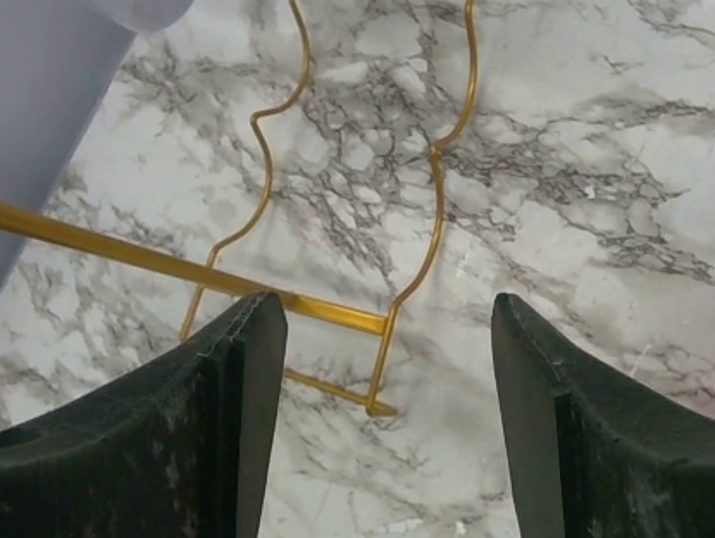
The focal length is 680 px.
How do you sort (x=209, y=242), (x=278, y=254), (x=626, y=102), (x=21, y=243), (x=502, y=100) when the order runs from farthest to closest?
(x=21, y=243) > (x=209, y=242) > (x=278, y=254) > (x=502, y=100) > (x=626, y=102)

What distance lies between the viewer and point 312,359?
1.610 feet

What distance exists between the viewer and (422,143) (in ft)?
1.58

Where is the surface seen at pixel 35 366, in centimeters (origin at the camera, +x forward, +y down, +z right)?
(62.2, 8.5, -28.3)

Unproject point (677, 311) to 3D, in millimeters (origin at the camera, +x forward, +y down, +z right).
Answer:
(381, 25, 186)

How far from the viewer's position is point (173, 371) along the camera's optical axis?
0.332 ft

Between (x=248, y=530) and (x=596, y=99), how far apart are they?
0.38 meters

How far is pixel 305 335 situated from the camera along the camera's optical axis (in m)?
0.50

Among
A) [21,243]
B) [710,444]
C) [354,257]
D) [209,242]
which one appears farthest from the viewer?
[21,243]

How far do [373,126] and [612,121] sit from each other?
0.575 feet

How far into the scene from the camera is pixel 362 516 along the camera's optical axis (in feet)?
1.48

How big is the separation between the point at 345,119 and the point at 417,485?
26.9 cm

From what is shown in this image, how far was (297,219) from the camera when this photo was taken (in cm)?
52.0

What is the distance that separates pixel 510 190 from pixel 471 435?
16.0 centimetres

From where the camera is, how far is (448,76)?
1.579 ft

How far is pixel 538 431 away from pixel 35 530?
6.3cm

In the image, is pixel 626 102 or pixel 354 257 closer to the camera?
pixel 626 102

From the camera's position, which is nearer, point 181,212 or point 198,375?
point 198,375

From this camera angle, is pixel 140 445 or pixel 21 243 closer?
pixel 140 445

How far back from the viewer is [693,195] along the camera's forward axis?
1.273 feet

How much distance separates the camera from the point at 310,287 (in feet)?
1.65

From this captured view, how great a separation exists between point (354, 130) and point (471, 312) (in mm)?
170

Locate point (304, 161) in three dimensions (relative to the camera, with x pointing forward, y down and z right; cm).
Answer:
(52.8, -8.4, -4.1)
